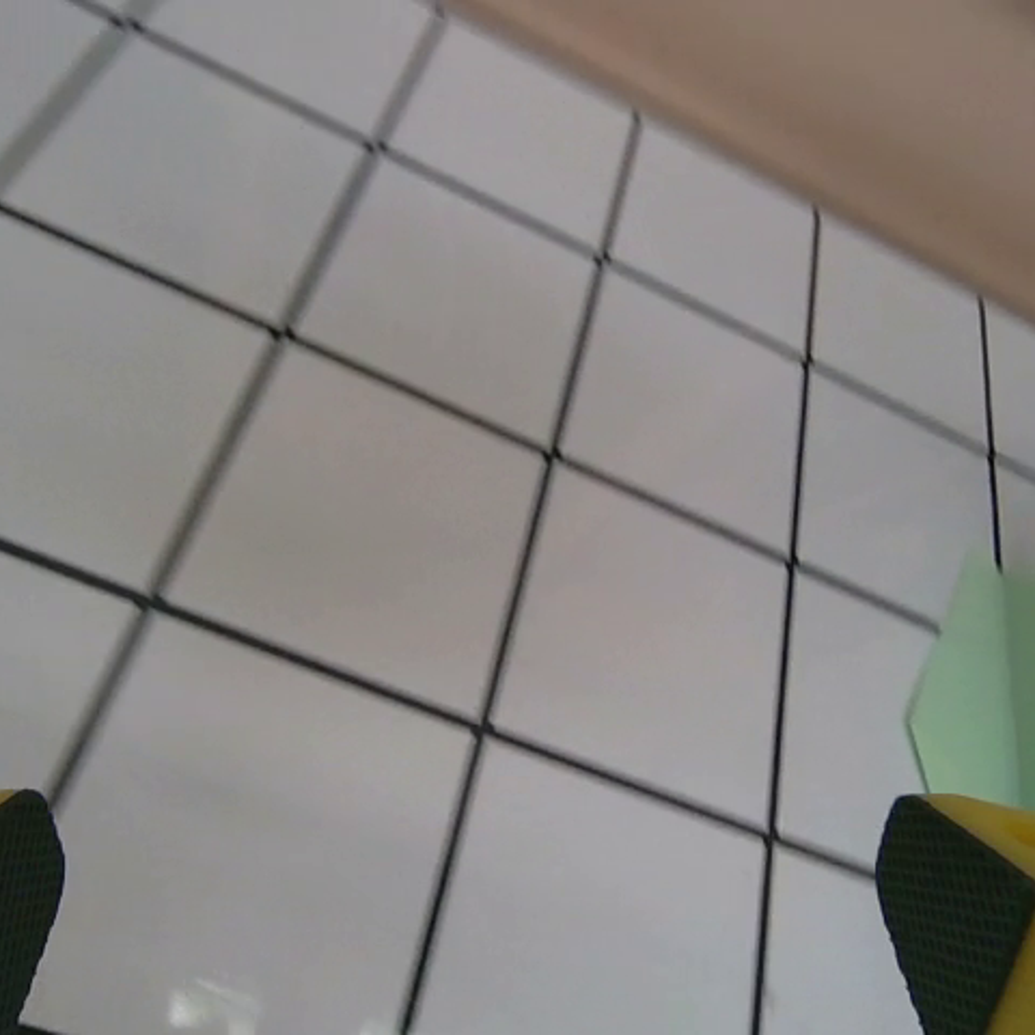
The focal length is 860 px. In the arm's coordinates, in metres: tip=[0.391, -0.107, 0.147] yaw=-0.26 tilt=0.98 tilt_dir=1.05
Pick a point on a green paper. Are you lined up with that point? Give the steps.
Green paper: pixel (1029, 716)
Going straight down, the gripper lands at: (263, 897)
Offset right in the image ~ 0.279 m
Offset up in the image ~ 0.067 m
Image right, in the arm's axes = (cos(yaw), sin(yaw)) = (cos(-0.26), sin(-0.26)) = (0.966, -0.257)
Image up, in the arm's axes = (-sin(yaw), cos(yaw)) = (0.257, 0.966)
Move = offset right * image right + offset up * image up = 0.279 * (0.966, -0.257) + 0.067 * (0.257, 0.966) = (0.287, -0.007) m
Target = tip + move = (0.391, -0.107) + (0.287, -0.007) = (0.678, -0.114) m
Length of the move = sqrt(0.287**2 + (-0.007)**2) = 0.287 m
Lined up (within 0.02 m)? 0.287 >= 0.02, so no
